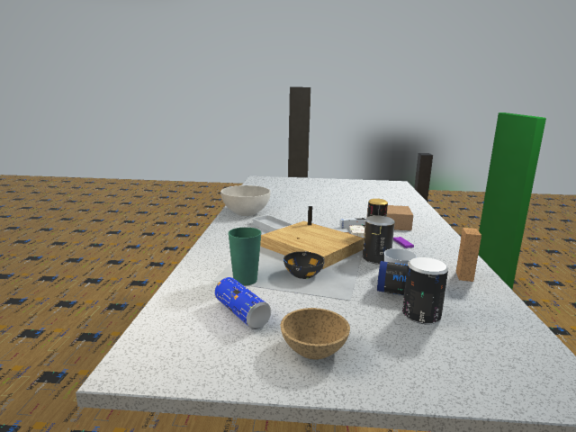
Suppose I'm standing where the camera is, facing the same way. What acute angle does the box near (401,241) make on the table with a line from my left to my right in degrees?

74

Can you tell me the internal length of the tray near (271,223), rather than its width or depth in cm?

13

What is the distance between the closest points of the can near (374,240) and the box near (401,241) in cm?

9

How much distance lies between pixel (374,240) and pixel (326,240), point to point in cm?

14

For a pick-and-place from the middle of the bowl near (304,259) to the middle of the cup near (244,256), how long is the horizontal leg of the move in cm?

14

